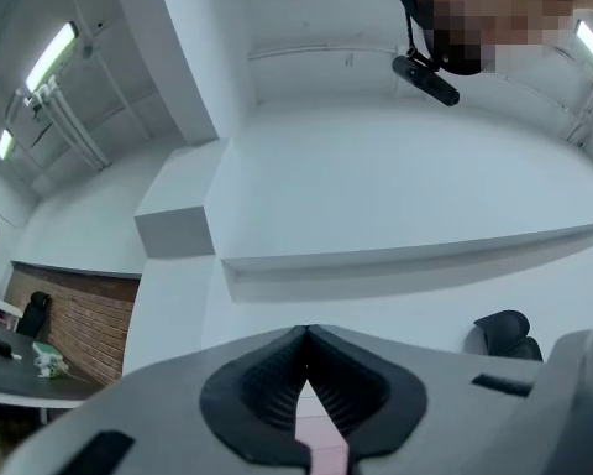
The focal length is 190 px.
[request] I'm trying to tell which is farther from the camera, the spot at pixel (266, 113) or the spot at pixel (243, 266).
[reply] The spot at pixel (266, 113)
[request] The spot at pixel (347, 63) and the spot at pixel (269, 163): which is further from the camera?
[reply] The spot at pixel (347, 63)
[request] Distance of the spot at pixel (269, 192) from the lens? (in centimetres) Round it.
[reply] 93 centimeters
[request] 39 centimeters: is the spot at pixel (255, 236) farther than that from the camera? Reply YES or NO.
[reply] YES
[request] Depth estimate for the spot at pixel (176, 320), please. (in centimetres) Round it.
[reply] 62 centimeters
